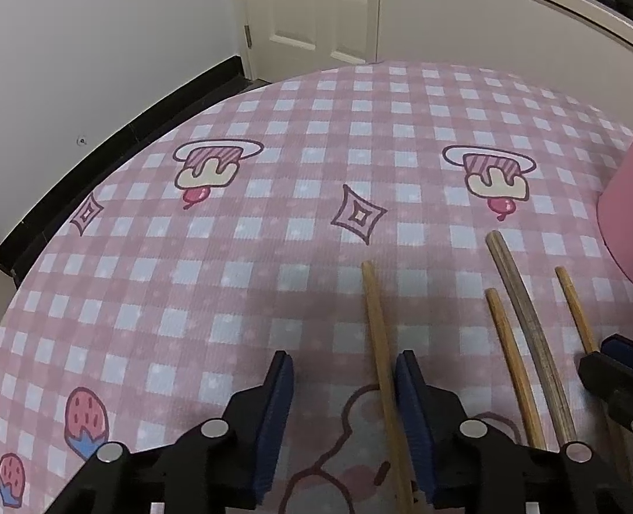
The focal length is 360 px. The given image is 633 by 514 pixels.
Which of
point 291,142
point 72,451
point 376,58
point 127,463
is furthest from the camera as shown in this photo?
point 376,58

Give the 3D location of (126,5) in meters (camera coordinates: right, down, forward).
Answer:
(-0.686, -0.886, 0.904)

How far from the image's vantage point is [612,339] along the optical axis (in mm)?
106

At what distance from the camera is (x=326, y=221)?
0.16 m

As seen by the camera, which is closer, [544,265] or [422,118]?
[544,265]

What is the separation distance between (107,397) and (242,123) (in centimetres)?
16.3

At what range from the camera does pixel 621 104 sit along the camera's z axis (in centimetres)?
25.4

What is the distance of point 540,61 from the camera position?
0.29 meters

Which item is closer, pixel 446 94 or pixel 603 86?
pixel 446 94

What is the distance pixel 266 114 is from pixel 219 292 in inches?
4.66

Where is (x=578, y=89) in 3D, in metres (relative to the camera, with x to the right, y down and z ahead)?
(0.278, -0.188, 0.282)

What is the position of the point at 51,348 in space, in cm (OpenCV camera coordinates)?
(-12.8, 4.1, 13.4)

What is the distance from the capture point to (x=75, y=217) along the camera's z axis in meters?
0.18

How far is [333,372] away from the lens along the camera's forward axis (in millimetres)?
123

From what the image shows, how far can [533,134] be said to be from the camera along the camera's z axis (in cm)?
18.4

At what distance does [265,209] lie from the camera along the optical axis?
0.16m

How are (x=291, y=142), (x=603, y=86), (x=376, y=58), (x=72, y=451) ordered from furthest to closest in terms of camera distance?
(x=376, y=58)
(x=603, y=86)
(x=291, y=142)
(x=72, y=451)

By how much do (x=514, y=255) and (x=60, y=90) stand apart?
1.38 metres

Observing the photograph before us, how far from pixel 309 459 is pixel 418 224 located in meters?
0.11

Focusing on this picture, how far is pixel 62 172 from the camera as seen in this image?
1.11 m

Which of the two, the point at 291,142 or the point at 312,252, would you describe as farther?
the point at 291,142

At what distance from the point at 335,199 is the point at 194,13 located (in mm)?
1440

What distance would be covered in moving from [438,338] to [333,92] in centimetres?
16.4
